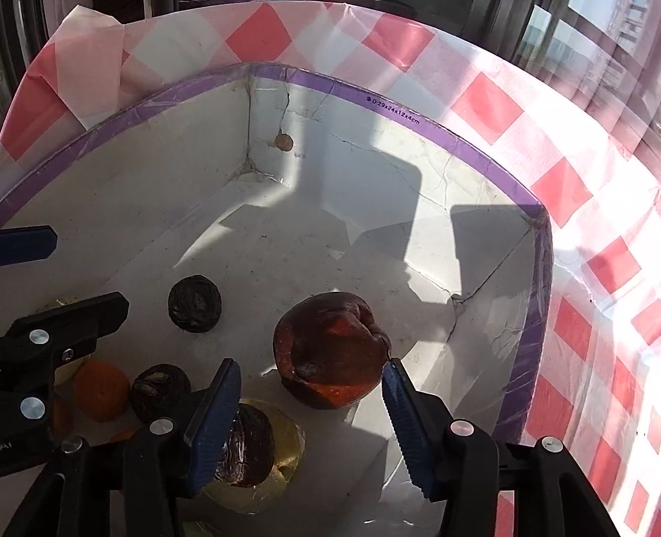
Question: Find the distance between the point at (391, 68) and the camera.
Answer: Approx. 27.4 centimeters

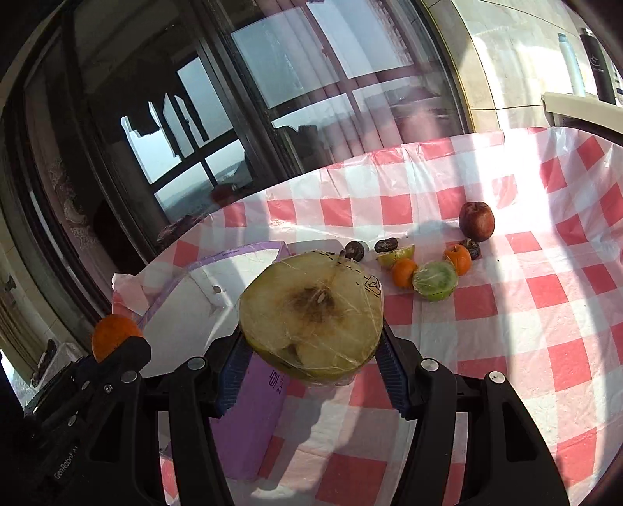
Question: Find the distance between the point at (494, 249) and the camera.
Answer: Approx. 29.7 centimeters

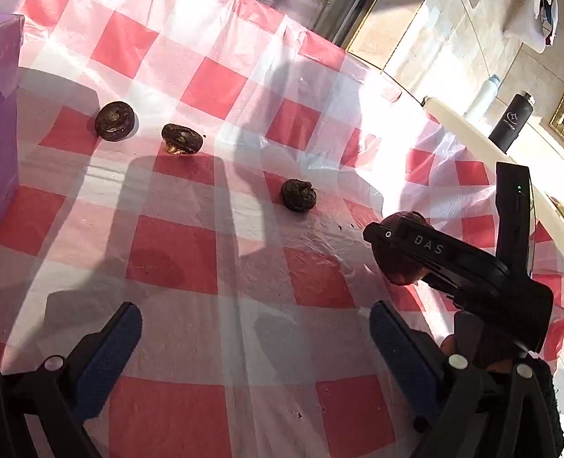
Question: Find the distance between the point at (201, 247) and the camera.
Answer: Approx. 18.1 centimeters

